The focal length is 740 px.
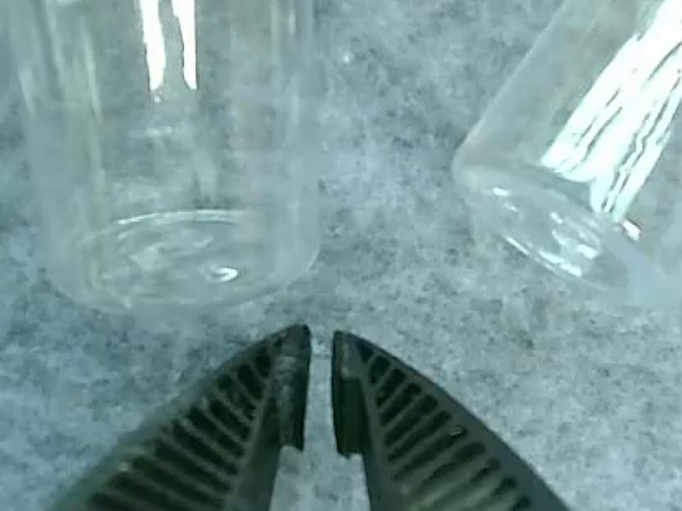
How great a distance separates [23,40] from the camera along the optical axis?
0.13 metres

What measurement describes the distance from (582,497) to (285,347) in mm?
63

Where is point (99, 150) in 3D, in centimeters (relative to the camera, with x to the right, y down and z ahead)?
(-4.2, -1.8, 12.9)

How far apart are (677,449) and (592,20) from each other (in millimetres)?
84

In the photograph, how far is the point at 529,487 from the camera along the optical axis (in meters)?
0.09

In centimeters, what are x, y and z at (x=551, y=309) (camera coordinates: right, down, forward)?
(3.9, 1.0, 13.8)

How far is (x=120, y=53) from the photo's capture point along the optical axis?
12.9 cm

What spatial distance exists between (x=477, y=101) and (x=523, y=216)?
24 mm

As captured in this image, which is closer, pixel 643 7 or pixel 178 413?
pixel 178 413

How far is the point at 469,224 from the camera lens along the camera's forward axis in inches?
5.44

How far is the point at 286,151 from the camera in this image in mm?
136

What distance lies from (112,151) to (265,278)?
3.5 centimetres

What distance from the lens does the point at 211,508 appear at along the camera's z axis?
90mm

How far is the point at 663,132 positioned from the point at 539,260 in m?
0.04

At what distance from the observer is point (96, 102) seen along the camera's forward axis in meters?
0.13

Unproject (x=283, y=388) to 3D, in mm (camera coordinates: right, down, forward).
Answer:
(-8, 20, 111)

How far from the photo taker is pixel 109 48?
13.0cm

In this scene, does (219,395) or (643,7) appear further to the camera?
(643,7)

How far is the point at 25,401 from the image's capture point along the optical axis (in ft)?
0.43

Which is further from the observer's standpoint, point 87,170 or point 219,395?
point 87,170

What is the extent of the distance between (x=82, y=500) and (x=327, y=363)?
0.06 metres
